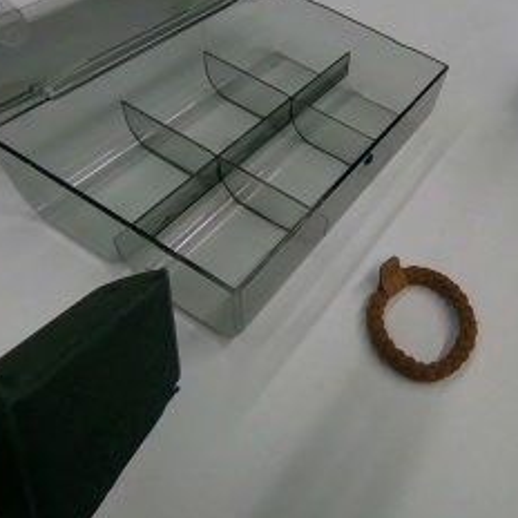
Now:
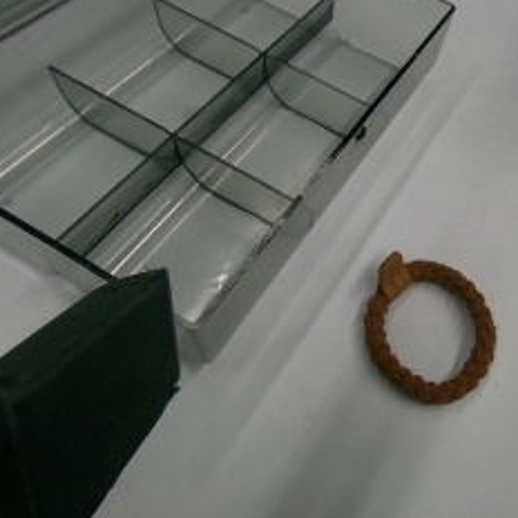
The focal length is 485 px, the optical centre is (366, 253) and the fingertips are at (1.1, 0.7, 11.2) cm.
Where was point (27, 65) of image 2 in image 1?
[106, 99]
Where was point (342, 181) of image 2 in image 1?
[351, 201]
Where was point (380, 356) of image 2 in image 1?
[379, 338]
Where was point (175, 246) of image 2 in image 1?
[212, 245]
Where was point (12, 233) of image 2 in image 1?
[93, 221]
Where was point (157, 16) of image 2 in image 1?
[205, 67]
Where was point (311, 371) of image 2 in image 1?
[320, 349]
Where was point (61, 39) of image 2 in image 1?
[131, 81]
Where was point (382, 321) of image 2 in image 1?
[382, 312]
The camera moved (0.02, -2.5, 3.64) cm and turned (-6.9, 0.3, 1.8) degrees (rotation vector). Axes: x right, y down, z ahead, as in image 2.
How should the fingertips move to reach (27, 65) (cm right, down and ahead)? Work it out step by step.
In image 1: (106, 99)
Lens distortion: small
Without the rotation = (106, 99) rotated by (6.9, -0.3, -1.8) degrees = (85, 40)
Parallax in x = 85 - 27 = 58 px
Pixels from centre = 85 - 366 = -281 px
Depth = (focal length * move right - pixels from centre * move ahead) / parallax = (485 * 0.02 - (-281) * 3.64) / 58 = (9.7 - (-1022.84)) / 58 = 1032.54 / 58 = 17.8 cm
Right of the camera: about -12.6 cm
Down from the camera: about -7.0 cm
Offset = (right, down, depth) - fingertips = (-12.6, -7.0, 17.8) - (1.1, 0.7, 11.2) = (-13.7, -7.7, 6.6) cm
Would the fingertips close on that exact spot? no
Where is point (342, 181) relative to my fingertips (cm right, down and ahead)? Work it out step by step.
In image 1: (351, 201)
Lens distortion: small
Without the rotation = (351, 201) rotated by (6.9, -0.3, -1.8) degrees = (346, 141)
Parallax in y = 141 - 181 = -40 px
Pixels from centre = 141 - 253 = -112 px
Depth = (focal length * move down - pixels from centre * move ahead) / parallax = (485 * (-2.5) - (-112) * 3.64) / (-40) = (-1212.5 - (-407.68)) / (-40) = -804.82 / (-40) = 20.1 cm
Right of the camera = (x - centre x) * depth / focal length = (342 - 366) * 20.1 / 485 = -1.0 cm
Down from the camera = (y - centre y) * depth / focal length = (181 - 253) * 20.1 / 485 = -3.0 cm
Offset = (right, down, depth) - fingertips = (-1.0, -3.0, 20.1) - (1.1, 0.7, 11.2) = (-2.1, -3.7, 8.9) cm
Would the fingertips close on that exact spot? no
